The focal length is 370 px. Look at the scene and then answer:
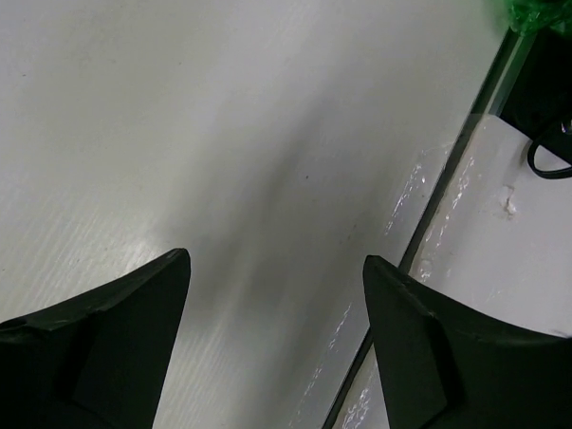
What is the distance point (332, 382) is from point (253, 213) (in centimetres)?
10.2

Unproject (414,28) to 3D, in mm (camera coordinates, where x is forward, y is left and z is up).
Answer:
(219, -75, 109)

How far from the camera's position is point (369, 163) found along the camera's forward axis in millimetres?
211

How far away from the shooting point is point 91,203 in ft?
0.611

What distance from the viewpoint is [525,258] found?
22.0 centimetres

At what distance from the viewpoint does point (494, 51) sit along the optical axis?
22.7 centimetres

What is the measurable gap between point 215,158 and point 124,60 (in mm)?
68

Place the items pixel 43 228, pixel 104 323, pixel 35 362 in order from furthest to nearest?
pixel 43 228, pixel 104 323, pixel 35 362

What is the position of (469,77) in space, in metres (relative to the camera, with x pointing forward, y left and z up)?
(0.223, -0.110, 0.083)

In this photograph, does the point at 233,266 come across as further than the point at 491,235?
No

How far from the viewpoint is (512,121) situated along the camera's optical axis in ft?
0.719

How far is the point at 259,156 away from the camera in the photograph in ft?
0.658

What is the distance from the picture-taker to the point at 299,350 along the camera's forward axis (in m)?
0.200

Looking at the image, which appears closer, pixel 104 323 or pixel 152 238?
pixel 104 323

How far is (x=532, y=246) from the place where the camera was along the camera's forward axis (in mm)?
221

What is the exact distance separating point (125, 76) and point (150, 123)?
27mm

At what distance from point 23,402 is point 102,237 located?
136 mm

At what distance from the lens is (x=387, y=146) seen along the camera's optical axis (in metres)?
0.213

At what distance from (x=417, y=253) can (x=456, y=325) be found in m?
0.141

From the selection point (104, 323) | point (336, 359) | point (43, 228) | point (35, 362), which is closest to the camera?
point (35, 362)

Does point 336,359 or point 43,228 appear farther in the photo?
point 336,359

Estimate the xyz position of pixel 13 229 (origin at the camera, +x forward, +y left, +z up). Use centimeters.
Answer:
(18.0, 13.2, -0.7)

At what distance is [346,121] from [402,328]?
138mm
